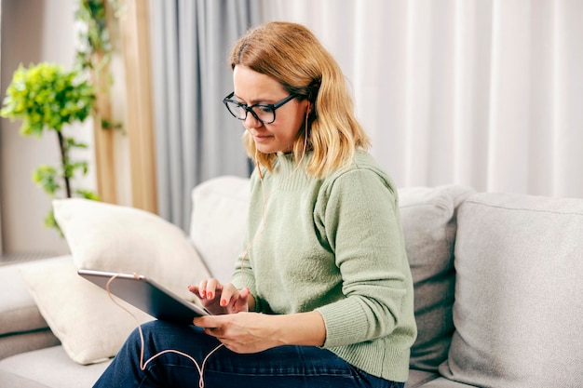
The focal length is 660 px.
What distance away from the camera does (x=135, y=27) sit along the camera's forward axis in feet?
9.59

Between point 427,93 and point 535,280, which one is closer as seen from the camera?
point 535,280

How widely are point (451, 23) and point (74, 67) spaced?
1867mm

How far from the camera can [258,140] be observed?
1366 millimetres

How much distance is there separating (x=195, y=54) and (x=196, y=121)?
0.27 meters

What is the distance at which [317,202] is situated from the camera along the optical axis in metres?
1.28

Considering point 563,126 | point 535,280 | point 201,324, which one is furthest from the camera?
point 563,126

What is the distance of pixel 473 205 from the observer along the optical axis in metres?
1.52

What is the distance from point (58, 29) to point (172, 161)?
44.3 inches

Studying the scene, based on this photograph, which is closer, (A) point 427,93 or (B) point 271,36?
(B) point 271,36

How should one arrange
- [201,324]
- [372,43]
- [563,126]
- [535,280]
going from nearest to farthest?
[201,324], [535,280], [563,126], [372,43]

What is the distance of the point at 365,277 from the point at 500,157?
90 cm

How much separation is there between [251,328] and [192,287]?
208 millimetres

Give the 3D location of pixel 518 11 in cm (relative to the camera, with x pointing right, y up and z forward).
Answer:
(63, 51, 183)

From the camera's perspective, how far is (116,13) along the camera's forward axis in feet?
9.62

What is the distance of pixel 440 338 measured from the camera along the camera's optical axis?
157 centimetres

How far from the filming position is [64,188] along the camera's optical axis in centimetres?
325

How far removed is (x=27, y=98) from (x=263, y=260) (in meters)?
1.67

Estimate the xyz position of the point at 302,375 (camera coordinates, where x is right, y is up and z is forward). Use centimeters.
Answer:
(2, -33, 121)

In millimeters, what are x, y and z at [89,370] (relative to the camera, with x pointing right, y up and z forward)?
(-478, -420, 1563)

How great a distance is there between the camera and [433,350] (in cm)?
155

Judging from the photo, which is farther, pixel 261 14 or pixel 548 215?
pixel 261 14

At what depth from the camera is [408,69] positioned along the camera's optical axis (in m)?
2.09
